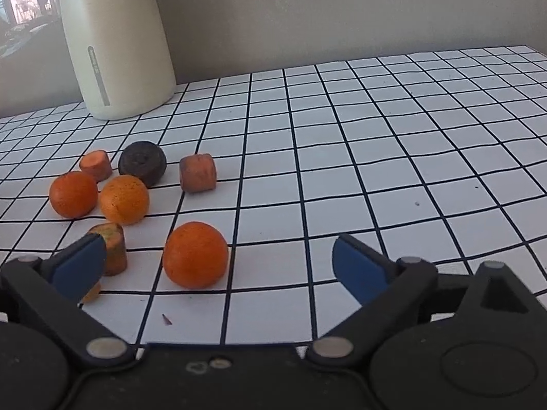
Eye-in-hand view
[request] If y grows downward from the top of the photo, does the cream thermos jug have a smaller y than the orange located at column 194, row 256?
[reply] Yes.
[request] If the photo is trimmed a little at a time from the top, which of the cream thermos jug or the orange located at column 194, row 256 gets cut off first?
[reply] The cream thermos jug.
[request] If the image were mistakenly rotated a full 360 degrees, which side of centre would the cream thermos jug land on, right or left?
[reply] Left.
[request] Sweeping your eyes across from the left edge, would the cream thermos jug be seen before or after the midpoint?
[reply] Before.
